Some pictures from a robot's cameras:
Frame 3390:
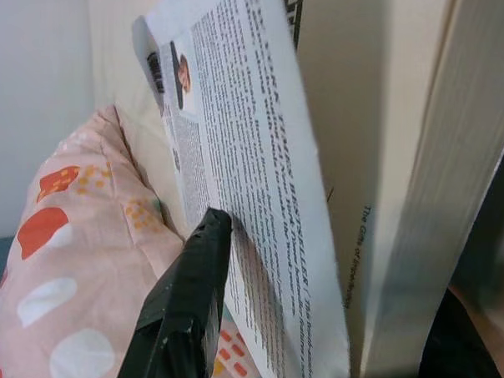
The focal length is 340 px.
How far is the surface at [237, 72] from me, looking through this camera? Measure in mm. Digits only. 82
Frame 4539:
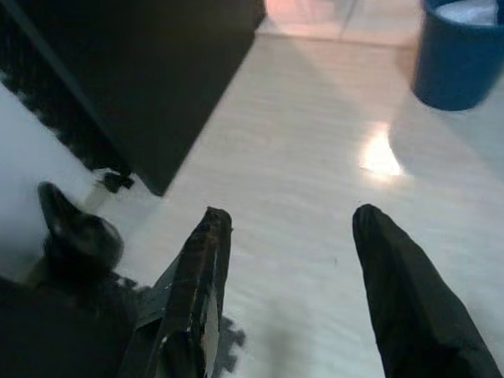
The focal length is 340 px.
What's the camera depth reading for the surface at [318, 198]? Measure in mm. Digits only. 904
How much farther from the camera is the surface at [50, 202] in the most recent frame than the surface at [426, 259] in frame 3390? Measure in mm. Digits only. 725
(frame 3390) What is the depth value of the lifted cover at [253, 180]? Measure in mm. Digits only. 92
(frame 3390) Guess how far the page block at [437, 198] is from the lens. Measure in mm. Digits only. 57
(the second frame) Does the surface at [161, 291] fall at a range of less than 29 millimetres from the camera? no
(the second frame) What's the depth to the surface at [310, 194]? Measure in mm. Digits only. 914
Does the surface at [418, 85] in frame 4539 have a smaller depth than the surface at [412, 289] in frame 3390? no
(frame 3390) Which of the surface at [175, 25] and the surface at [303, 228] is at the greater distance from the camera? surface at [175, 25]
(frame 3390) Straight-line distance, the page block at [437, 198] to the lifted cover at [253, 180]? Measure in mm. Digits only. 47
